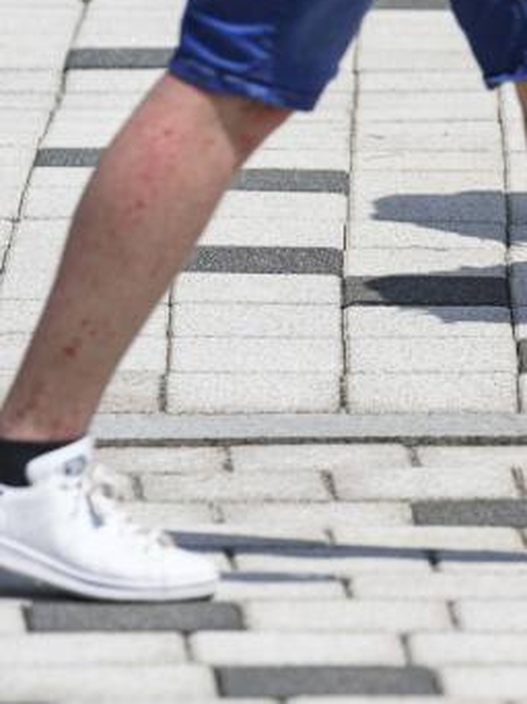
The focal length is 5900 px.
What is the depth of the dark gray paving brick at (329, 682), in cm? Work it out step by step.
Endpoints: (216, 682), (440, 682)
Real size ≈ 25.7 cm
Apparent size = 440 - 216 = 224 px
Distance = focal length * real size / apparent size = 5900 * 25.7 / 224 = 676.9 cm
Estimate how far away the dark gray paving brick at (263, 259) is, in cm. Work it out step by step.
Endpoints: (193, 259), (342, 261)
Real size ≈ 27.1 cm
Apparent size = sqrt((342 - 193)^2 + (261 - 259)^2) = 149 px
Distance = focal length * real size / apparent size = 5900 * 27.1 / 149 = 1073.1 cm
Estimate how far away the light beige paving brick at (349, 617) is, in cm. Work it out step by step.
Endpoints: (247, 615), (450, 615)
Real size ≈ 24.8 cm
Apparent size = 450 - 247 = 203 px
Distance = focal length * real size / apparent size = 5900 * 24.8 / 203 = 720.8 cm
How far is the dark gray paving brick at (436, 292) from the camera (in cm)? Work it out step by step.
Endpoints: (343, 290), (510, 291)
Real size ≈ 29.5 cm
Apparent size = sqrt((510 - 343)^2 + (291 - 290)^2) = 167 px
Distance = focal length * real size / apparent size = 5900 * 29.5 / 167 = 1042.2 cm
